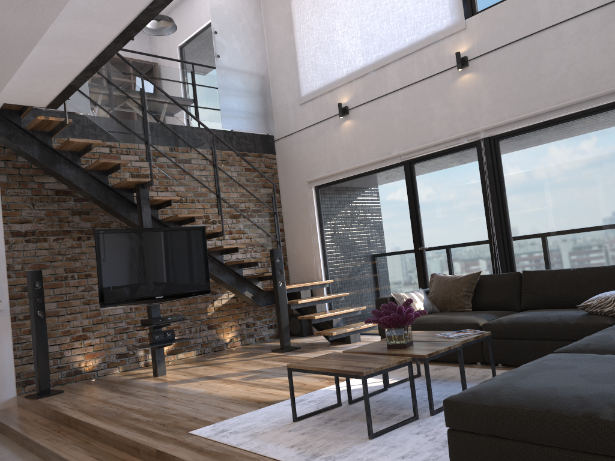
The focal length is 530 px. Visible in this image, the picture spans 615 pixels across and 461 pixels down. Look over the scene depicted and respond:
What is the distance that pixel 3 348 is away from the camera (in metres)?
5.26

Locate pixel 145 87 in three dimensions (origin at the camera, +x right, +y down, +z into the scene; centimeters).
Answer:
(-204, -190, 672)

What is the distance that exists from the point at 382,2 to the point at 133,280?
4.25 metres

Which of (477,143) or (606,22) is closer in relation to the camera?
(606,22)

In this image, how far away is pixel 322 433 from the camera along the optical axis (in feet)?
9.69

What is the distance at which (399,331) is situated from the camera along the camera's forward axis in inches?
133

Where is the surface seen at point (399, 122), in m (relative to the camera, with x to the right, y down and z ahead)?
(1.07, -1.35, 6.20)

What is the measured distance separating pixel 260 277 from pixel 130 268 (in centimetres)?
194

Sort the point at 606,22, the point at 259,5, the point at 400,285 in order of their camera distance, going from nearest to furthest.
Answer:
the point at 606,22 < the point at 400,285 < the point at 259,5

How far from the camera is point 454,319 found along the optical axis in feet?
14.6

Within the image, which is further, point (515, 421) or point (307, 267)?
point (307, 267)

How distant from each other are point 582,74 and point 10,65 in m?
4.46

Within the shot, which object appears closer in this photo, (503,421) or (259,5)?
(503,421)

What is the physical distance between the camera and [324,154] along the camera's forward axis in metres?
7.14

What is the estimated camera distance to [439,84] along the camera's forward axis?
5782mm

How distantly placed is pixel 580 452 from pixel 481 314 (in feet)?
9.25

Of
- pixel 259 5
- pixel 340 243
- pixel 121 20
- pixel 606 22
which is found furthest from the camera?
pixel 259 5

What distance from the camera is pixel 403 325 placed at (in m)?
3.44

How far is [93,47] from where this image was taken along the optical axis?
150 inches

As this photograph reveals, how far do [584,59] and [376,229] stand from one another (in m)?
2.90

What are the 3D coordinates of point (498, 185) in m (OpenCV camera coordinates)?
(1.93, -0.54, 5.39)

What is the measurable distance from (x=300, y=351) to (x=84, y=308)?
242 centimetres

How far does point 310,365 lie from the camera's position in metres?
3.13
